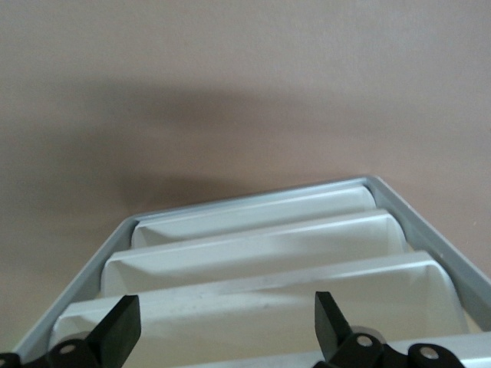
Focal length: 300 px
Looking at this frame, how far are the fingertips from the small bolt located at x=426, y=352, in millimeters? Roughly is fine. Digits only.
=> 97
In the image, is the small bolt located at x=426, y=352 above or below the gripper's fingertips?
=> below
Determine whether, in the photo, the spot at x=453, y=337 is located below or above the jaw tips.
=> below
